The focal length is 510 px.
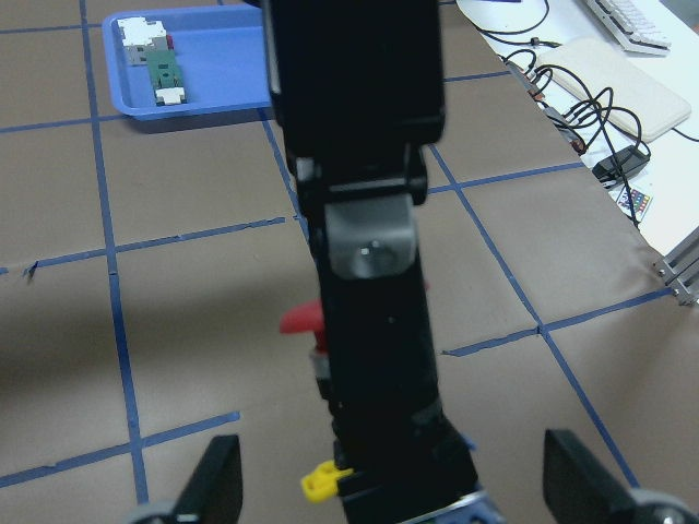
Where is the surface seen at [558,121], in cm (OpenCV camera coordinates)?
(37.0, -25.1, 90.8)

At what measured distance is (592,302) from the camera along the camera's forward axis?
659mm

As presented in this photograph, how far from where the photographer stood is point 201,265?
0.619m

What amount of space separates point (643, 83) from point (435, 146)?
579 mm

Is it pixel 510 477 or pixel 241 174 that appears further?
pixel 241 174

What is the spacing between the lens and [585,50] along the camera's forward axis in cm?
109.9

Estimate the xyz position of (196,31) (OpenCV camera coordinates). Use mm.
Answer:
(-270, -401, 879)

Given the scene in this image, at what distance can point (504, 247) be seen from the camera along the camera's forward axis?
693mm

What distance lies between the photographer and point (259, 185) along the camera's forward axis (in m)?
0.703

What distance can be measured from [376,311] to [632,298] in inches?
22.88

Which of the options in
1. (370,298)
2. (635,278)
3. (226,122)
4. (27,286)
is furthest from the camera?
(226,122)

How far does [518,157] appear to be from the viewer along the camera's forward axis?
80.0 cm

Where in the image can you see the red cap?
(300, 321)

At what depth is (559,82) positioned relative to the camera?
39.90 inches

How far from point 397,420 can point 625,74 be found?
1102mm

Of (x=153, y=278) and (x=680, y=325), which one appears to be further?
(x=680, y=325)

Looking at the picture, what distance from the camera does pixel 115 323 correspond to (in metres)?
0.563

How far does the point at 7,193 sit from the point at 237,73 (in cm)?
38.4
